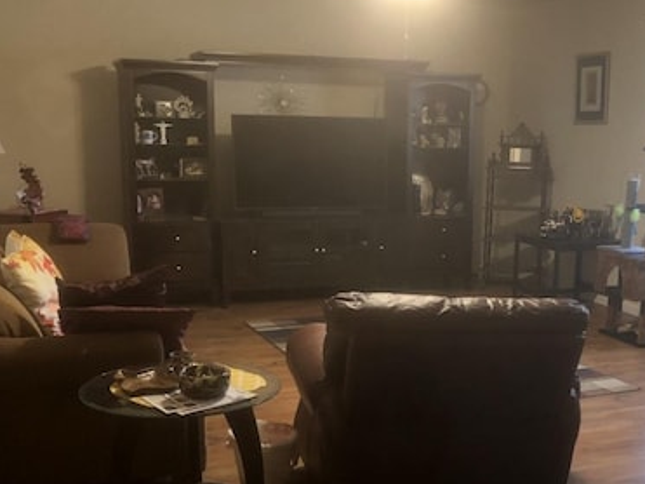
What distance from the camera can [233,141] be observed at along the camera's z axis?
663cm

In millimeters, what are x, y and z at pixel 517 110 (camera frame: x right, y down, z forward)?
(1737, -1171, 7547)

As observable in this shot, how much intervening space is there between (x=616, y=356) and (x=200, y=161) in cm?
337

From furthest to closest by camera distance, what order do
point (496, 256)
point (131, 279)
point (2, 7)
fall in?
point (496, 256), point (2, 7), point (131, 279)

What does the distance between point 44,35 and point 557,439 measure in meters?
5.12

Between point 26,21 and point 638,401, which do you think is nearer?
point 638,401

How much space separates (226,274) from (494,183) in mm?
2575

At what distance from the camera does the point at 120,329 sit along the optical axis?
10.0 feet

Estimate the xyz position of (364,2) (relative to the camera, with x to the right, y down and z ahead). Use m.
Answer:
(0.35, -1.95, 7.14)

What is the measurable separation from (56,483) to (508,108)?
563 centimetres

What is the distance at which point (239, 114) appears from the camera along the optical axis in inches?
270

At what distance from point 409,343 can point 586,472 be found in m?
1.34

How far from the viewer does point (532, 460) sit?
8.89ft

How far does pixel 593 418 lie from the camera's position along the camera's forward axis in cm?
398

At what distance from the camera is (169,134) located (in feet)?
21.5

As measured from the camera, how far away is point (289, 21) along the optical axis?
6994 millimetres

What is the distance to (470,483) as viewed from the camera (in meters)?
2.70

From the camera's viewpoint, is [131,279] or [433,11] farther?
[433,11]

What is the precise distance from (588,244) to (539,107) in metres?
1.63

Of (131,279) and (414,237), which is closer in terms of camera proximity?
(131,279)

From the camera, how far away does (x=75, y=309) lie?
3071mm

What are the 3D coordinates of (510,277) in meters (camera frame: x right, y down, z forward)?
(1.69, 0.32, 7.55)

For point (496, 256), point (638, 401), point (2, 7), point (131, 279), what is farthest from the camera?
point (496, 256)
